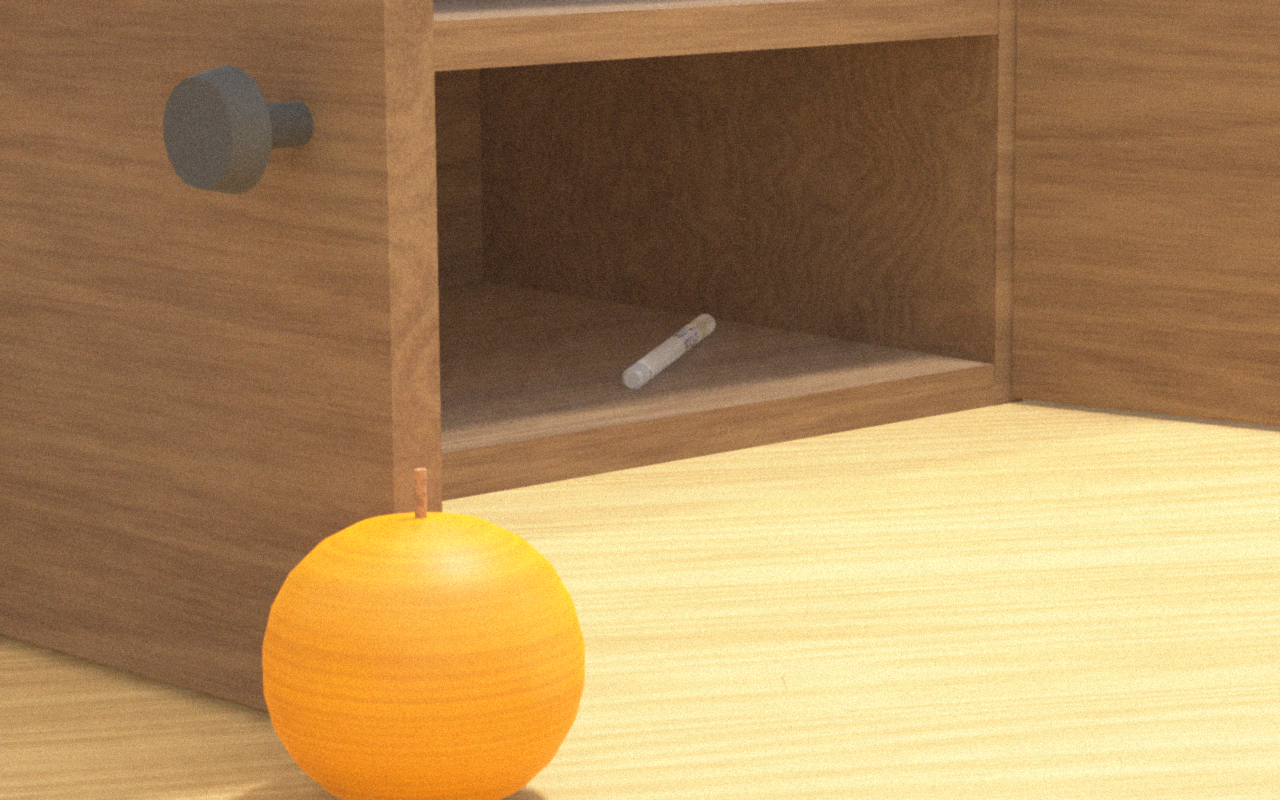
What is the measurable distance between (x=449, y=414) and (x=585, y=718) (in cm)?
31.7

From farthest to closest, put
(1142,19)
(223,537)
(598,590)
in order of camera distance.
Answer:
(1142,19) → (598,590) → (223,537)

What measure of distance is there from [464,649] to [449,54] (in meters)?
0.360

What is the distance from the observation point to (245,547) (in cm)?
73.6

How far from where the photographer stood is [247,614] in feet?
2.422

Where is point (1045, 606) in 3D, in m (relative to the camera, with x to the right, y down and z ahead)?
(0.107, 0.054, 0.843)

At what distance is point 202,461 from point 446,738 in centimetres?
13.3

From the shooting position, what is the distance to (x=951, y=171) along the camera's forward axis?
1.140 meters

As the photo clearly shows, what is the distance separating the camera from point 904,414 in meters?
1.109

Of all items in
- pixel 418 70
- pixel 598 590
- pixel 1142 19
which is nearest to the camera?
pixel 418 70

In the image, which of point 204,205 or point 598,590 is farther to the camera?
point 598,590

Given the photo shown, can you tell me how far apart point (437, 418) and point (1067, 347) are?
0.466 meters

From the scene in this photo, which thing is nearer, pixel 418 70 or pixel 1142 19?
pixel 418 70

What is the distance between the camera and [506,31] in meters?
0.975

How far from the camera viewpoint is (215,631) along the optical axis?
0.748m

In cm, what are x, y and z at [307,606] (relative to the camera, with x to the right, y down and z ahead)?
(-6.7, 4.2, 64.7)

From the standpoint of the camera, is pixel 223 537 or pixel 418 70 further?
pixel 223 537

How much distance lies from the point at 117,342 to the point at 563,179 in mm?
561

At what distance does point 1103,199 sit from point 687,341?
0.522 feet

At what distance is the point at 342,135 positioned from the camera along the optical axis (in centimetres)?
69.3

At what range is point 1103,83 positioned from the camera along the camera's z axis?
1.103 metres

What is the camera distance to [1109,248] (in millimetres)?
1110

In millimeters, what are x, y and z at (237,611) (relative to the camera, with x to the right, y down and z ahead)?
(-93, 49, 741)
